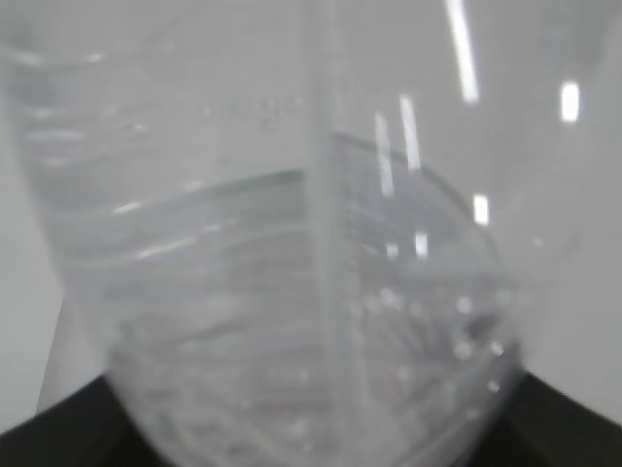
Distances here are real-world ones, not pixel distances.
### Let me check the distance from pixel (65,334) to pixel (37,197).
approx. 5 inches

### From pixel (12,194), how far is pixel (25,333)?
approx. 5 inches

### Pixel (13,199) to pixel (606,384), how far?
approx. 19 inches

